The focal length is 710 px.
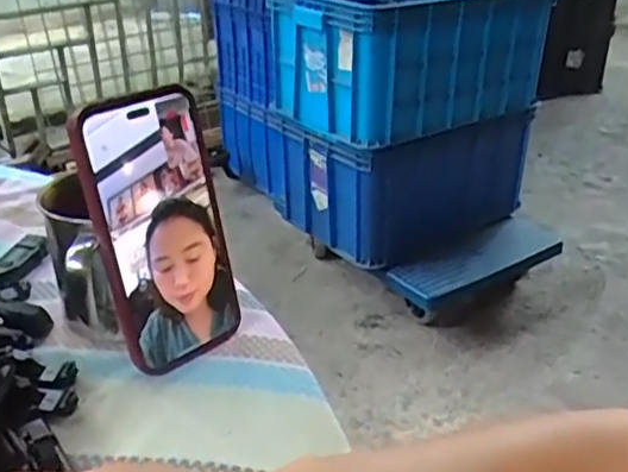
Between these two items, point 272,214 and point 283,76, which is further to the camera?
point 272,214

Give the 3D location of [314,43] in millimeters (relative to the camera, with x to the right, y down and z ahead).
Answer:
(1, -445, 1652)

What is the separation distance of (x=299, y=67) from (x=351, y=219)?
0.40m

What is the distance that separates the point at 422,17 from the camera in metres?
1.53

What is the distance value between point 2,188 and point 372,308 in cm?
138.2

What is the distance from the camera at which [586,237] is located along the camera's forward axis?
89.67 inches

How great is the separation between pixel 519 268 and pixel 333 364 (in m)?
0.61

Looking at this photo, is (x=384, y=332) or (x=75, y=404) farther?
(x=384, y=332)

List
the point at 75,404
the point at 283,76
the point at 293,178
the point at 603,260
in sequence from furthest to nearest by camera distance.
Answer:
the point at 603,260 > the point at 293,178 > the point at 283,76 > the point at 75,404

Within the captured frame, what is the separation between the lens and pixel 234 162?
8.963ft

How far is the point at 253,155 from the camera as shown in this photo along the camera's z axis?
2585 mm

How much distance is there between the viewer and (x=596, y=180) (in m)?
2.70

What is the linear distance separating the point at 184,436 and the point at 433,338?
145.9cm

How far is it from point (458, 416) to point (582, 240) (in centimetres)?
92.7

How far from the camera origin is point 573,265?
211.2 centimetres

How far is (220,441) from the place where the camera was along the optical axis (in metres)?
0.38

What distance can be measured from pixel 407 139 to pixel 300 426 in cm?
131.3

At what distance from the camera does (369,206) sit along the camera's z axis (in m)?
1.79

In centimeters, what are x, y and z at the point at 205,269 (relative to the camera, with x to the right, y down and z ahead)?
(-6.7, 2.0, 43.6)

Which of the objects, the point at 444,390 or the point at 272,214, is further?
the point at 272,214

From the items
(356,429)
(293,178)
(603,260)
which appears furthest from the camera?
(603,260)

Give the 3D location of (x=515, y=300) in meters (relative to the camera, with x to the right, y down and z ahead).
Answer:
(0.553, 0.176, 1.967)

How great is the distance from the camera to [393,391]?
1643 mm
